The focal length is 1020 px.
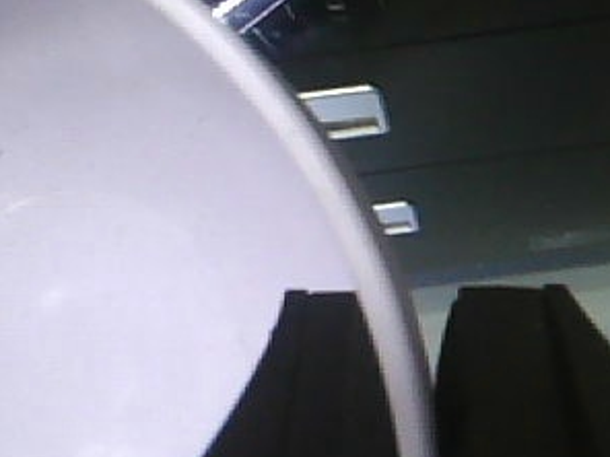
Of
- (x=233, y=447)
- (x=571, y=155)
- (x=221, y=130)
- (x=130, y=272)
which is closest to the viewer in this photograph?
(x=233, y=447)

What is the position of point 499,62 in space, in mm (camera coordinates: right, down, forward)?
(119, -101, 614)

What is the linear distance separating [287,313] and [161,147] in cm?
4.5

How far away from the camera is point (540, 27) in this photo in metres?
0.571

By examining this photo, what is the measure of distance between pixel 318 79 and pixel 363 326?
1.709 ft

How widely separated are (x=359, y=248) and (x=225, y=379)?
6.6 centimetres

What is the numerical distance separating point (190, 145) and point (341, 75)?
0.483m

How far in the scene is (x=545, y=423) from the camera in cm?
9.2

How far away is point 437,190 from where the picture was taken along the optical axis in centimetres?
82.9

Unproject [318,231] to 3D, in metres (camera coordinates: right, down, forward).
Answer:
(0.002, 0.000, 0.133)

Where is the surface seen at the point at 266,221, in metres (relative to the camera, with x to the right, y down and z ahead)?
(-0.005, -0.001, 0.139)

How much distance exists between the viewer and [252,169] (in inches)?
5.32

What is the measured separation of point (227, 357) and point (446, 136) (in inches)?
23.24

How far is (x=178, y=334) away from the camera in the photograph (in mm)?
156

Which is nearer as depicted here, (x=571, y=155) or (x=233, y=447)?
(x=233, y=447)

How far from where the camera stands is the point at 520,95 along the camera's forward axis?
669 millimetres

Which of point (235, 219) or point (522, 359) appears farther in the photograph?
point (235, 219)

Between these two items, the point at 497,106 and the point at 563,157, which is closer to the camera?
the point at 497,106

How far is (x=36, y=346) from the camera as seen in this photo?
0.532 ft

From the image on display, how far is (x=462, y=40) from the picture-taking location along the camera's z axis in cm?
58.1

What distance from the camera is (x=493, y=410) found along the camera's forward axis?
9.3 centimetres

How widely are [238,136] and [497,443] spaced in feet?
0.194

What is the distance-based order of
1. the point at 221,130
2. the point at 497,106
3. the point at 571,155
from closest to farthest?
the point at 221,130 → the point at 497,106 → the point at 571,155
